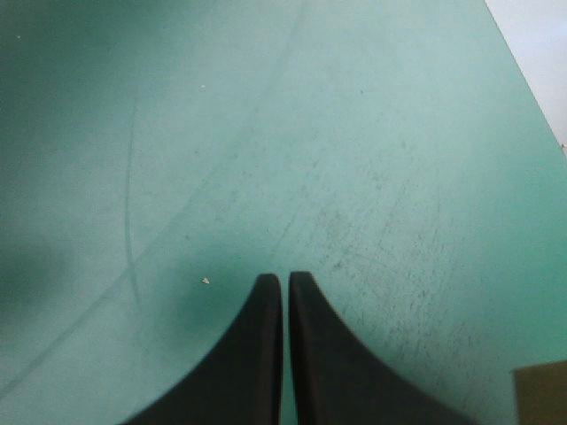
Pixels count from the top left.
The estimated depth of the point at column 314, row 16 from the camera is 33.3 centimetres.
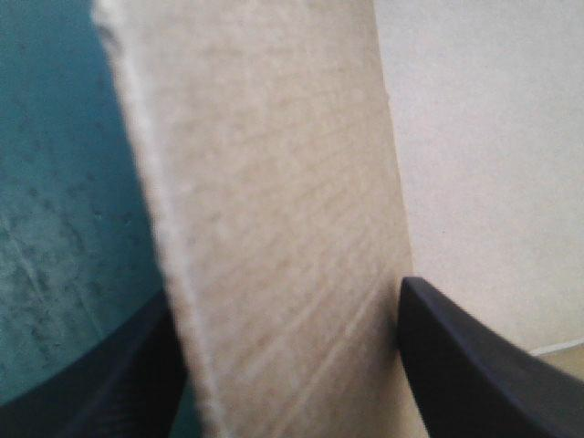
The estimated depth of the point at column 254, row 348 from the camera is 7.1 centimetres.
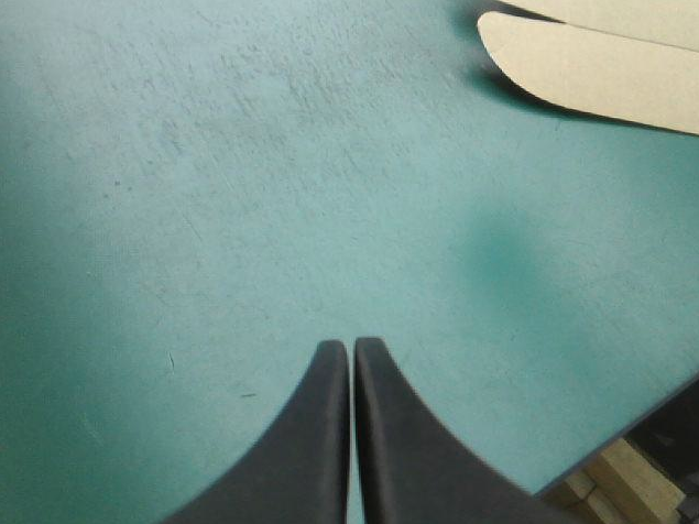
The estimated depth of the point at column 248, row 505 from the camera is 6.4 centimetres.
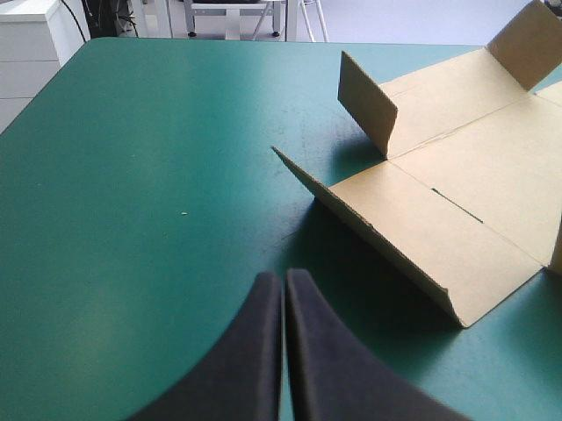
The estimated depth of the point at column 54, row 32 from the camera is 143.0 centimetres.
